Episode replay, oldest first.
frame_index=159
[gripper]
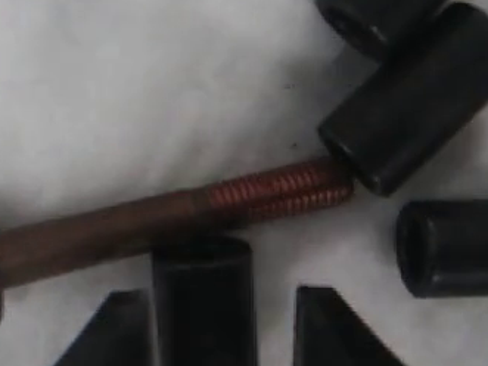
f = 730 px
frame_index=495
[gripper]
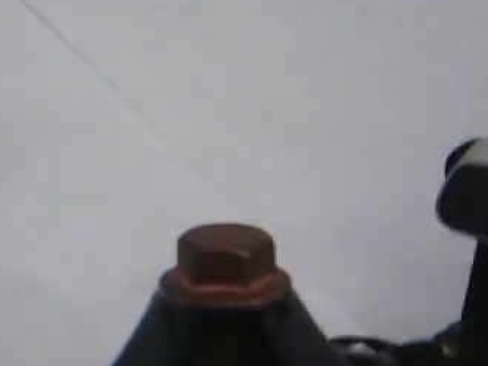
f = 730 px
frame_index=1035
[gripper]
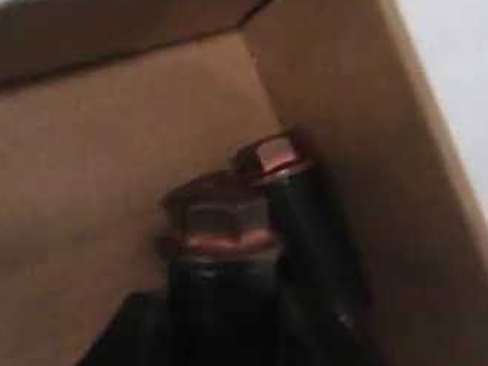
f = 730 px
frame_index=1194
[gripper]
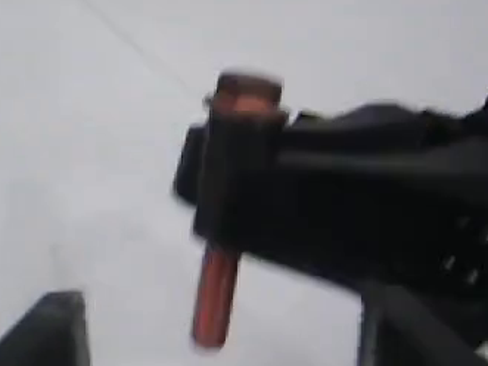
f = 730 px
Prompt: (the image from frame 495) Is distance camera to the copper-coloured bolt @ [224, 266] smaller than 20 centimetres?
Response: Yes

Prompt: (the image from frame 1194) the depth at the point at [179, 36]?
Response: 69.8 centimetres

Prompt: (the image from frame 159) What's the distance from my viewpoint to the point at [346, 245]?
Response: 14.5 centimetres

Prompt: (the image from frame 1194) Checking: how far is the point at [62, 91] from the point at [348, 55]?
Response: 25.0 centimetres

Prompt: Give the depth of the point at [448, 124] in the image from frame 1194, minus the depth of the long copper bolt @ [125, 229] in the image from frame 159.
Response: 8.0 centimetres

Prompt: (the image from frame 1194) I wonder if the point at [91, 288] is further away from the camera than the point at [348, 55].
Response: No

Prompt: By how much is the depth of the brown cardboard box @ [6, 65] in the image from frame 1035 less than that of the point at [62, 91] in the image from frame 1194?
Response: 47.7 centimetres

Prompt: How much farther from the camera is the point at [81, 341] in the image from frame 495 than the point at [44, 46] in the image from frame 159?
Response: 35.4 centimetres

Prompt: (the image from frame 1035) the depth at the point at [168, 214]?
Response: 16.8 centimetres

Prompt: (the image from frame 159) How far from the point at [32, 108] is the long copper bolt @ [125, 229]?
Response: 2.8 centimetres

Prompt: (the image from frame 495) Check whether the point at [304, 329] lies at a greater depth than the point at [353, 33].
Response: No

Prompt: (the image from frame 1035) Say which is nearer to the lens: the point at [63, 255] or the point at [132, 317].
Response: The point at [132, 317]

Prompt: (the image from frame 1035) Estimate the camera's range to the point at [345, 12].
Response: 14.7 centimetres

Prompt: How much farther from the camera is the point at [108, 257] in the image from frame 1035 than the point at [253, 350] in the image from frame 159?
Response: 3.0 centimetres

